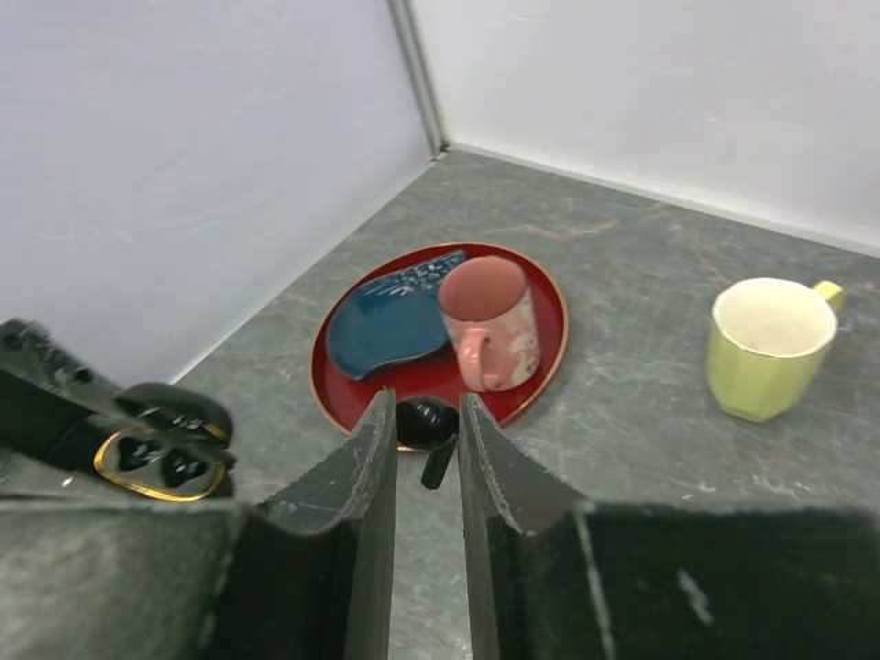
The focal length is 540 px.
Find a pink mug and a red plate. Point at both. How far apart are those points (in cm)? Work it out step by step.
Pink mug: pixel (484, 296), depth ≈ 49.9 cm
Red plate: pixel (344, 398), depth ≈ 61.3 cm
Offset across the image ≈ 18.5 cm
Depth offset = 61.3 - 49.9 = 11.4 cm
Total distance = sqrt(offset across the image^2 + depth offset^2) = sqrt(18.5^2 + 11.4^2) = 21.7 cm
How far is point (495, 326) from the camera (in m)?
0.48
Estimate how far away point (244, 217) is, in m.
0.78
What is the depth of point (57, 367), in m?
0.24
